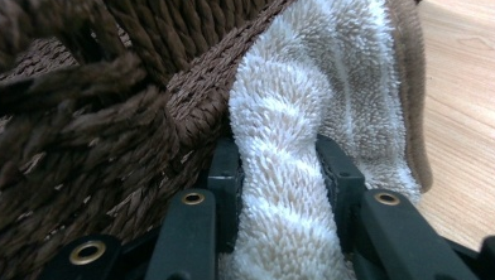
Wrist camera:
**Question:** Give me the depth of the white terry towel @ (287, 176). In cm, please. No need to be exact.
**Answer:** Roughly 8 centimetres.

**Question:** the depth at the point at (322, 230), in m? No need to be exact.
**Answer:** Roughly 0.08 metres.

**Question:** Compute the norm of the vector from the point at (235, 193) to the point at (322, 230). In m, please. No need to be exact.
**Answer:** Roughly 0.03 metres.

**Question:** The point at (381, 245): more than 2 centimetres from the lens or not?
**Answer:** Yes.

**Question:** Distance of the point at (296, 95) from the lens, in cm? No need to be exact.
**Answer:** Roughly 9 centimetres.

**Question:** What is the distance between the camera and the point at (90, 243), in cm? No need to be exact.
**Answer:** Roughly 6 centimetres.

